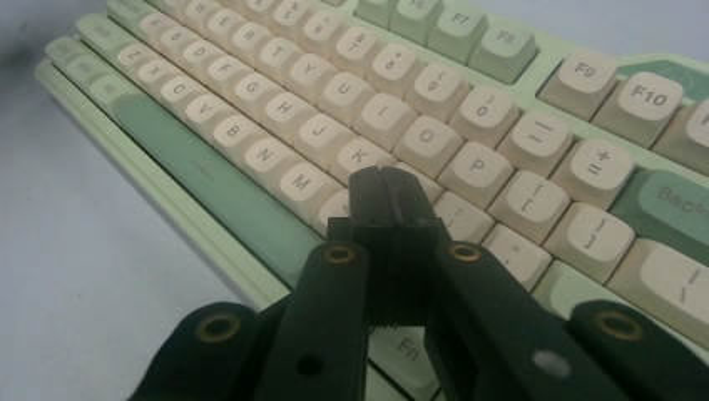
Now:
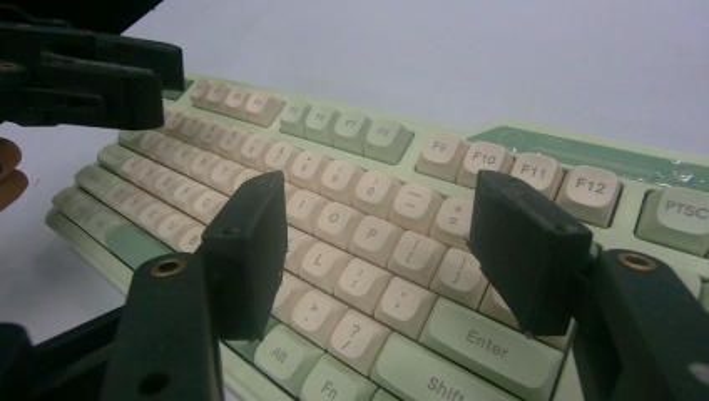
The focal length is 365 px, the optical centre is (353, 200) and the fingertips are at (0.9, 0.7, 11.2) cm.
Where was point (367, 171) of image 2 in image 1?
[473, 85]
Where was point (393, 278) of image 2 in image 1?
[497, 225]
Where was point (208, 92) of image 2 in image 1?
out of view
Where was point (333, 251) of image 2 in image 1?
[421, 178]
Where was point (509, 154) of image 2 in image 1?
[681, 98]
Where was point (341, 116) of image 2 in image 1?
[447, 8]
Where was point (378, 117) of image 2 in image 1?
[495, 17]
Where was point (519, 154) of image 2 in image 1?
[691, 100]
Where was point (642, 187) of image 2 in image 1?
out of view
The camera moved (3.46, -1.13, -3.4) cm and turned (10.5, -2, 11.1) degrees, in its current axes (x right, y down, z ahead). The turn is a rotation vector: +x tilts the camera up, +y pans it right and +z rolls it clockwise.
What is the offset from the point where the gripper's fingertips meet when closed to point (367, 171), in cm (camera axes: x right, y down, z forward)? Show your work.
In image 1: (473, 85)
Lens distortion: small
With the camera's turn undone = (473, 85) rotated by (-10.5, 2, -11.1) degrees = (464, 133)
Parallax in x = 464 - 367 = 97 px
Pixels from centre = 464 - 353 = 111 px
Depth = (focal length × move right - pixels from centre × move ahead) / parallax = (365 × 3.46 - 111 × (-3.4)) / 97 = (1262.9 - (-377.4)) / 97 = 1640.3 / 97 = 16.9 cm
Right of the camera = (x - centre x) × depth / focal length = (367 - 353) × 16.9 / 365 = 0.6 cm
Down from the camera = (y - centre y) × depth / focal length = (171 - 200) × 16.9 / 365 = -1.3 cm
Offset = (right, down, depth) - fingertips = (0.6, -1.3, 16.9) - (0.9, 0.7, 11.2) = (-0.3, -2.0, 5.7) cm
If I closed now, would that point be between the fingertips? no
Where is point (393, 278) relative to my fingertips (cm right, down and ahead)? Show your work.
In image 1: (497, 225)
Lens distortion: small
With the camera's turn undone = (497, 225) rotated by (-10.5, 2, -11.1) degrees = (524, 263)
Parallax in x = 524 - 393 = 131 px
Pixels from centre = 524 - 353 = 171 px
Depth = (focal length × move right - pixels from centre × move ahead) / parallax = (365 × 3.46 - 171 × (-3.4)) / 131 = (1262.9 - (-581.4)) / 131 = 1844.3 / 131 = 14.1 cm
Right of the camera = (x - centre x) × depth / focal length = (393 - 353) × 14.1 / 365 = 1.5 cm
Down from the camera = (y - centre y) × depth / focal length = (278 - 200) × 14.1 / 365 = 3.0 cm
Offset = (right, down, depth) - fingertips = (1.5, 3.0, 14.1) - (0.9, 0.7, 11.2) = (0.6, 2.3, 2.9) cm
If I closed now, would that point be between the fingertips? no
